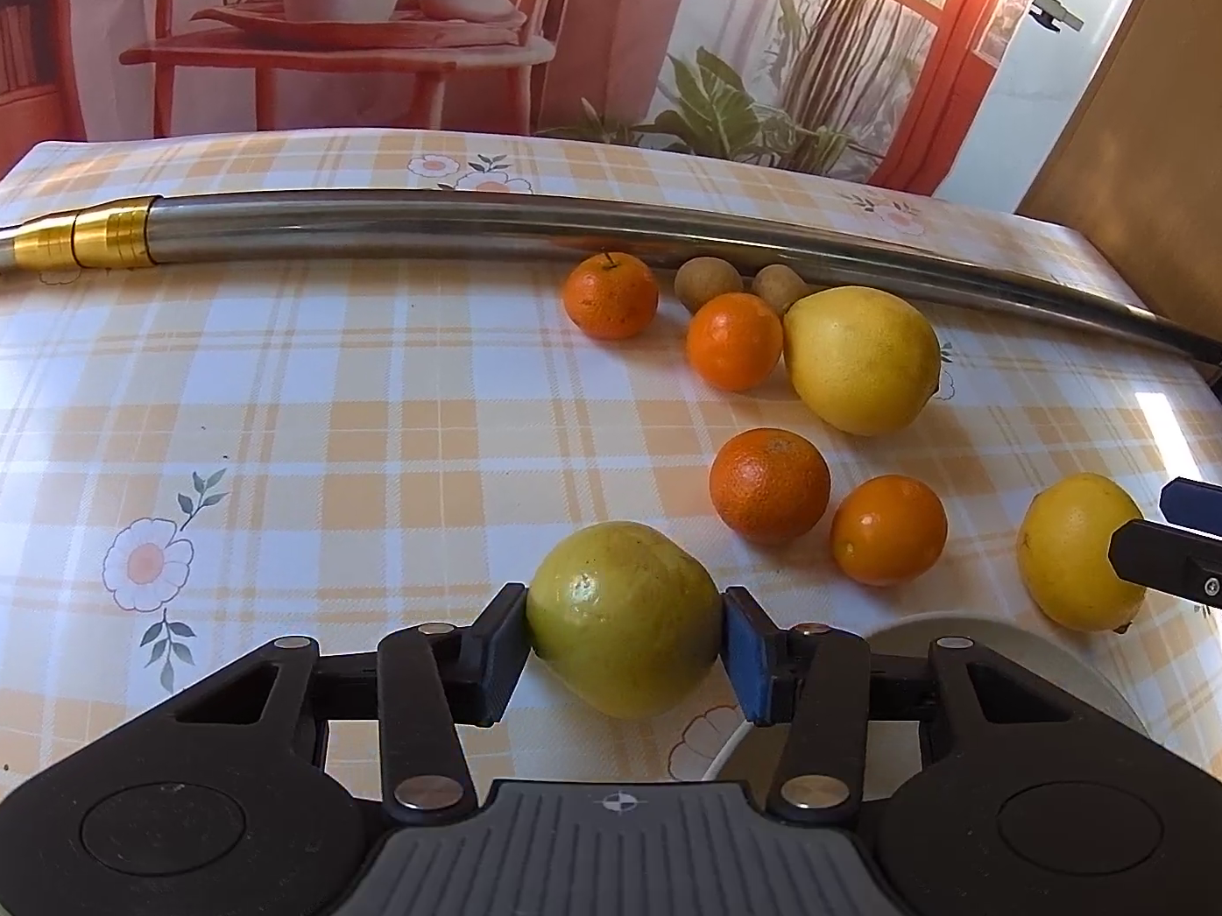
In this image, is the round yellow-green citrus fruit narrower than 2.9 in? Answer yes or no.
Yes.

Next, the distance between the round yellow-green citrus fruit at column 625, row 619 and the orange-and-white checked cloth at column 328, row 422. In inches, please. Just the number.
4.9

Ranking the round yellow-green citrus fruit and the orange-and-white checked cloth by distance from the camera, which comes out farther?
orange-and-white checked cloth

Distance of the large yellow grapefruit from the lens? In inches, please. Just the number.
8.3

